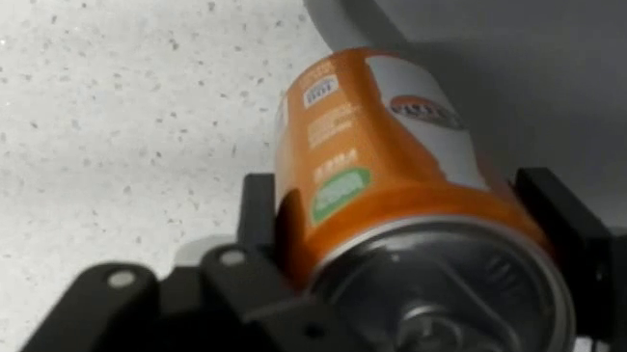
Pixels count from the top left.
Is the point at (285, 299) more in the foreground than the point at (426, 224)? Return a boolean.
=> true
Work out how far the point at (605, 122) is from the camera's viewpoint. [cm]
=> roughly 27.7 cm
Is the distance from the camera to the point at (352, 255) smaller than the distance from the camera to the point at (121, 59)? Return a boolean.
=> true
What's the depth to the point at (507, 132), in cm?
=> roughly 27.7 cm
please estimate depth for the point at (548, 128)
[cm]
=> roughly 27.7 cm
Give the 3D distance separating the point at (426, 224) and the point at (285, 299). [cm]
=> roughly 3.5 cm
